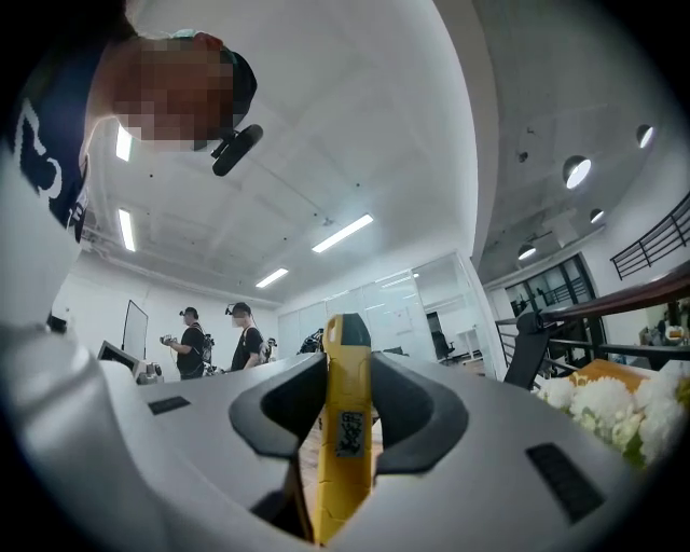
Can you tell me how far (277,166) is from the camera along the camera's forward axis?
7.481 feet

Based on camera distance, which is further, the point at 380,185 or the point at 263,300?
the point at 263,300

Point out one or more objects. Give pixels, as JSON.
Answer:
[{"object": "knife", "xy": [346, 431]}]

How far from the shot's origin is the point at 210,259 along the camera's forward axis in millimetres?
4120

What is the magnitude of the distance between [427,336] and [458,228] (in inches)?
82.26

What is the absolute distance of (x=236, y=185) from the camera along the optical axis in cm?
242.0

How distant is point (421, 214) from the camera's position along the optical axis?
317.2 cm

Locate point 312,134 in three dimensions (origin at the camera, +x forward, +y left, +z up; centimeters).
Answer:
(191.4, 50.5, 204.8)

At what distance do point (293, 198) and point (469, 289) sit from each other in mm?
3628

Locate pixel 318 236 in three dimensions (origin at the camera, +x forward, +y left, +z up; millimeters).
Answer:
(3891, 690, 933)

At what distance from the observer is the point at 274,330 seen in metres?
5.20

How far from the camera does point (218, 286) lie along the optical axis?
4.37 metres

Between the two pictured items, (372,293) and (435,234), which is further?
(372,293)

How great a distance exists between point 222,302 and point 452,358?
25.491 ft

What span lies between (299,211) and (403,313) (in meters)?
2.94

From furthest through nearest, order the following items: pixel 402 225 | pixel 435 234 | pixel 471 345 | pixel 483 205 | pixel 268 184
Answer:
pixel 471 345, pixel 402 225, pixel 435 234, pixel 268 184, pixel 483 205

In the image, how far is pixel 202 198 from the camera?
242.9 centimetres

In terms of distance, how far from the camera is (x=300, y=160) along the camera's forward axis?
225.2cm
